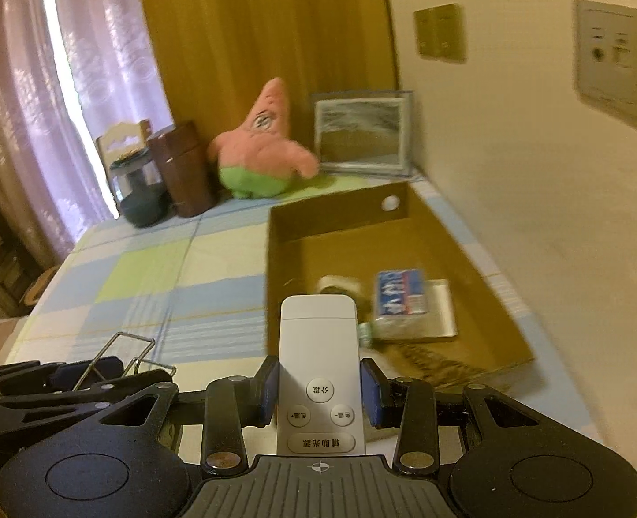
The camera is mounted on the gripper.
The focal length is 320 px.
Compare the white oblong remote control at (318, 356) with the cardboard box at (425, 234): which one is closer to the camera?
the white oblong remote control

Would the curtain at (100, 60) be farther from the viewpoint than point (497, 284)?
yes

What distance separates point (327, 340) from the camera? No need to be exact.
~14 cm

Roughly how far is the white oblong remote control at (318, 356) from the curtain at (100, 60) in the actual scene? No need to be exact.
~177 cm

